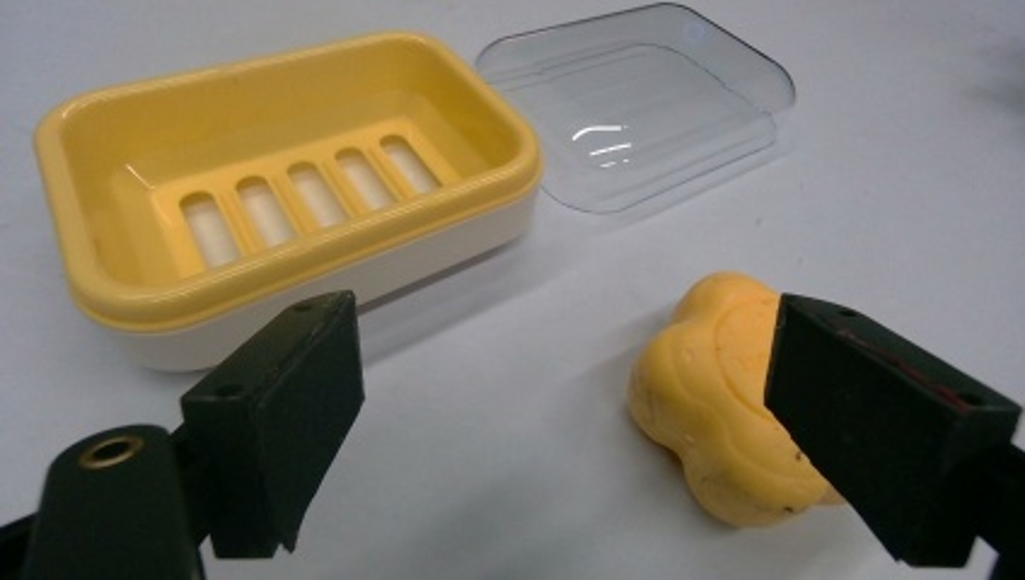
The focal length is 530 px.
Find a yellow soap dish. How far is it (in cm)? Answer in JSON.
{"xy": [271, 180], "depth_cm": 17.9}
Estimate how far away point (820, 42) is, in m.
0.311
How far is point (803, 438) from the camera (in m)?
0.083
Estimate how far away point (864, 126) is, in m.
0.258
